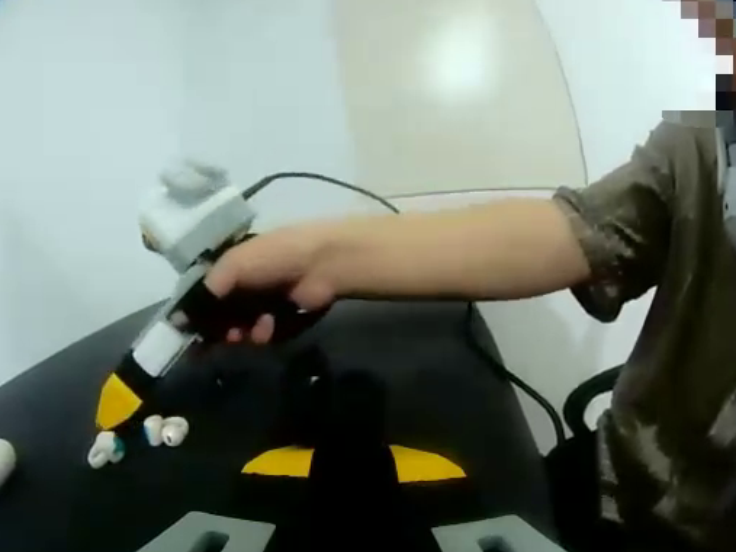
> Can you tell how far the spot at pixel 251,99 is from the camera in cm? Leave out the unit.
67.9
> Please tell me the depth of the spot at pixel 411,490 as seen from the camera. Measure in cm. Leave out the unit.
7.1
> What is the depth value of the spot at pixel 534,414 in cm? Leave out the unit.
71.5
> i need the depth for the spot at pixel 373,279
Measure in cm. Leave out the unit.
19.9
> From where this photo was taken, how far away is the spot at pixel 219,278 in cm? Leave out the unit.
16.3
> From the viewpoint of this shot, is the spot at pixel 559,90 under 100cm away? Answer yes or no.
yes
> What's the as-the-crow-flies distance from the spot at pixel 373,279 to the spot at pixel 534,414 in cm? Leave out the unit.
79.8
